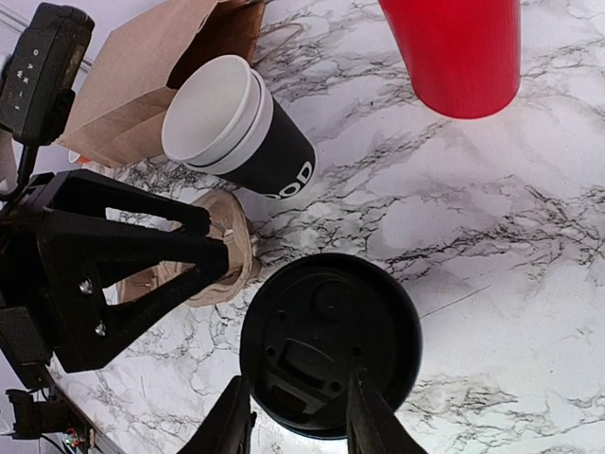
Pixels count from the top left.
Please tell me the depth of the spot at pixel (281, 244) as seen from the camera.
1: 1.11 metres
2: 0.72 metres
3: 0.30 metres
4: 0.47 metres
3

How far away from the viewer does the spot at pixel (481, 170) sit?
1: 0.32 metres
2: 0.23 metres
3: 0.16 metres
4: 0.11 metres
2

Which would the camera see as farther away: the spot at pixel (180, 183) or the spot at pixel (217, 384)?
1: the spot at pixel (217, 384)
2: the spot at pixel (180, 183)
2

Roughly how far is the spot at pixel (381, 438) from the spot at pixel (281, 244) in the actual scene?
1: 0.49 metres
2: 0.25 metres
2

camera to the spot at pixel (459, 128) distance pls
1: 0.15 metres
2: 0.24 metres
2

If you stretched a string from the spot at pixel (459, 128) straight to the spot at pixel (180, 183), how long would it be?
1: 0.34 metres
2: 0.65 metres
1

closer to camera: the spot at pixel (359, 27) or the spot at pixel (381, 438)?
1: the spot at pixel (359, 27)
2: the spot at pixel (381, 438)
2

